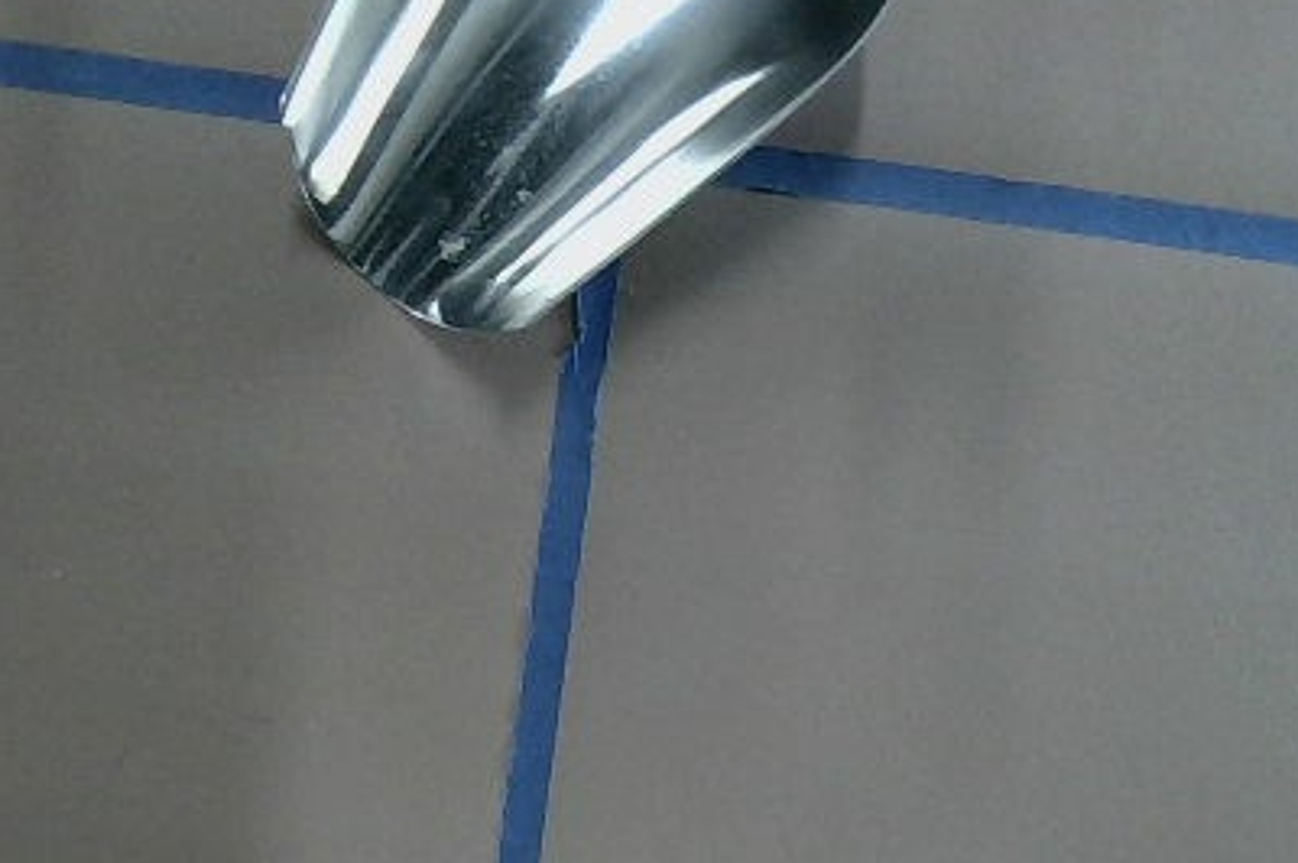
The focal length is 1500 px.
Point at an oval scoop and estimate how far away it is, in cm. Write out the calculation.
Pixel: (563, 34)
Opposite edges: (287, 92), (809, 92)
Size in the image = 809 - 287 = 522 px
Physical size ~ 11.0 cm
Distance = focal length * physical size / size in the image = 1500 * 11.0 / 522 = 31.6 cm
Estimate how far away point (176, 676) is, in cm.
34.0
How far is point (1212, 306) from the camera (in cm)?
34.0
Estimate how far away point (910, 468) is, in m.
0.341
